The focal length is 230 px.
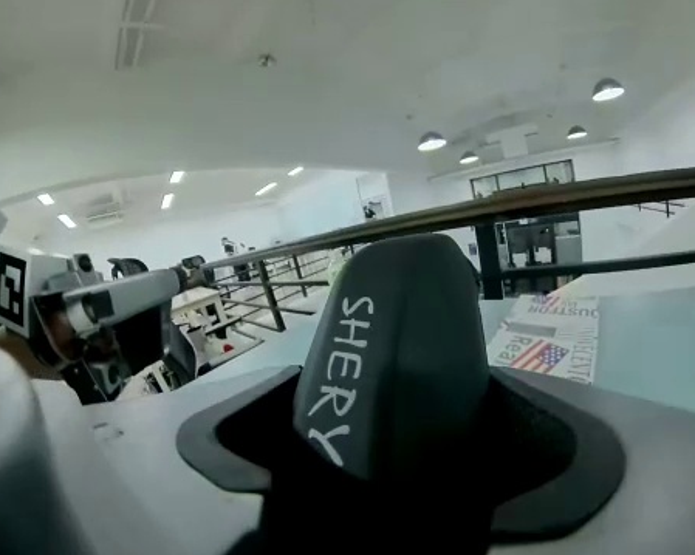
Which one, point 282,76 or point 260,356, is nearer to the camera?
point 260,356

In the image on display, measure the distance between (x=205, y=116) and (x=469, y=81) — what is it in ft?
14.85

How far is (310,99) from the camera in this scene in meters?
2.97

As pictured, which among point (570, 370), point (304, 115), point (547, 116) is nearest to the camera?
point (570, 370)

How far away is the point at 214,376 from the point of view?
0.55 metres

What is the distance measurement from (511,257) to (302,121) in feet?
25.30

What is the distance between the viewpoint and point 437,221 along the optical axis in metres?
0.65

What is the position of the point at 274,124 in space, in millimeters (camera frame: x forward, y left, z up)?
(2987, 1133, 2182)

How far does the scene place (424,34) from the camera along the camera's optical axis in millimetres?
2141

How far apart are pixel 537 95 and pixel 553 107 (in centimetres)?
82.4

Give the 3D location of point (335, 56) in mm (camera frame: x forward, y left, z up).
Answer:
(2387, 292, 2944)

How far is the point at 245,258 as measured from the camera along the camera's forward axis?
1604 mm

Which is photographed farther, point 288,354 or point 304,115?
point 304,115

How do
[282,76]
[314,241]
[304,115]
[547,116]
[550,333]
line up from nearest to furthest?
[550,333]
[314,241]
[282,76]
[304,115]
[547,116]

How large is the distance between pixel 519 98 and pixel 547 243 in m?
4.91

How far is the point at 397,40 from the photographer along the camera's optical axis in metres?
2.25

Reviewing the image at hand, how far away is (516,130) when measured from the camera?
420.1cm

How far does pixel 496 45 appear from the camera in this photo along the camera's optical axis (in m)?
2.17

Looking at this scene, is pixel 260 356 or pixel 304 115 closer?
pixel 260 356

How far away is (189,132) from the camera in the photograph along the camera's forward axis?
7.831ft

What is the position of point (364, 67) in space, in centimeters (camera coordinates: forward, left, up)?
(268.2, -13.3, 310.0)

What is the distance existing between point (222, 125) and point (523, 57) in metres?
5.01

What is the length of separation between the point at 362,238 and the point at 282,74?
122.69 inches
